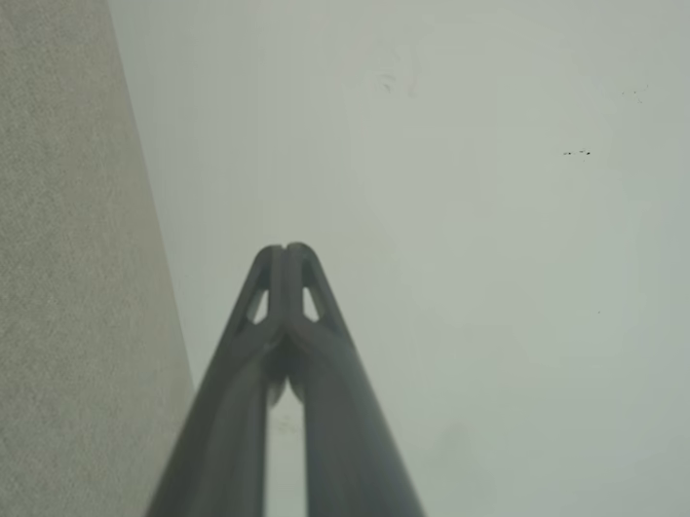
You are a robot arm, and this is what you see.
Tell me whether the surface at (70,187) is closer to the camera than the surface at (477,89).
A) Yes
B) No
A
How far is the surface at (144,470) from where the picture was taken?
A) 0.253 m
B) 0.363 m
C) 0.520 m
B
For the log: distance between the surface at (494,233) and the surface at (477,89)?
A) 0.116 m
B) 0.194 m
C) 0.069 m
B
